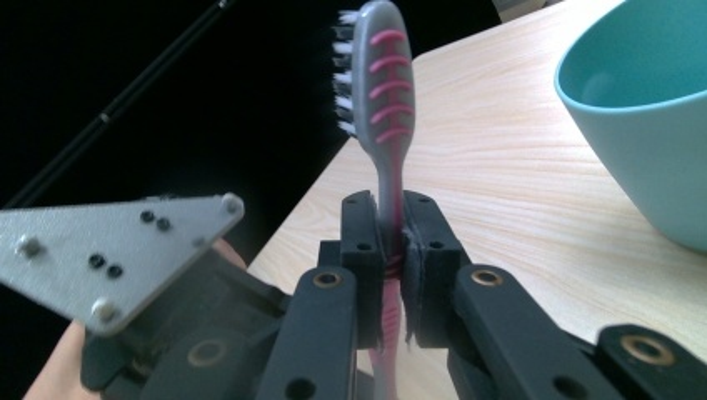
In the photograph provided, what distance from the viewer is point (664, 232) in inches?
7.00

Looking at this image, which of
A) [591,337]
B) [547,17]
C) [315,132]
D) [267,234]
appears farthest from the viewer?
[315,132]

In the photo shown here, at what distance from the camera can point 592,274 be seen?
0.195 meters

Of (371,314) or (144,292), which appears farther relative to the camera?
(144,292)

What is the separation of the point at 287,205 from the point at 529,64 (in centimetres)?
109.6

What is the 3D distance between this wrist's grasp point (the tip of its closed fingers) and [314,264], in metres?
0.322

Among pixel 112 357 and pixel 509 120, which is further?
pixel 509 120

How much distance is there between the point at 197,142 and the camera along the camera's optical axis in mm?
1192

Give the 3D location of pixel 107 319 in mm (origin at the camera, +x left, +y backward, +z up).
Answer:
(74, -109, -36)

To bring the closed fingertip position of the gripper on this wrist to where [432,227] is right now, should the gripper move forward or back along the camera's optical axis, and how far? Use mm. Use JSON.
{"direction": "back", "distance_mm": 24}

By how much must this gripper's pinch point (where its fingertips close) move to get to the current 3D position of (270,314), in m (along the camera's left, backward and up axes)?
(0.048, -0.061, -0.046)

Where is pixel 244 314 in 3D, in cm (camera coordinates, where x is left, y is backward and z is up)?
(5.0, -16.8, -5.3)

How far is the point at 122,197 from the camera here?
1074mm

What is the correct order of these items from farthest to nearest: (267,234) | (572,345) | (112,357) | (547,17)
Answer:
(267,234)
(547,17)
(112,357)
(572,345)

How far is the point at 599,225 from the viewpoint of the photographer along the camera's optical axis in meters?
0.211

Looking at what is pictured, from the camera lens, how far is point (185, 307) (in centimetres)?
15.6

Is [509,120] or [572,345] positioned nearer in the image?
[572,345]

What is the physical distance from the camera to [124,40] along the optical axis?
1.072 meters

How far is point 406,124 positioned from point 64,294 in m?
0.115

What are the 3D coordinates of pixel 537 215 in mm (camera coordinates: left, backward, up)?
(-127, -246, -10)

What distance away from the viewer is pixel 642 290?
0.174m

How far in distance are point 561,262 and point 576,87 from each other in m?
0.101

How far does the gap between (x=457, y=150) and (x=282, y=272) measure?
263mm

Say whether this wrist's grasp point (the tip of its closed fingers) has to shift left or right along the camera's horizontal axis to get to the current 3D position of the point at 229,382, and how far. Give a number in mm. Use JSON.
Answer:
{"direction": "left", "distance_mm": 26}

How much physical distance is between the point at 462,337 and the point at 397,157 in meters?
0.043

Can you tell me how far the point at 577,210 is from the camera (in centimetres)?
22.7

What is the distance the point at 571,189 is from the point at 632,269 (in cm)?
7.2
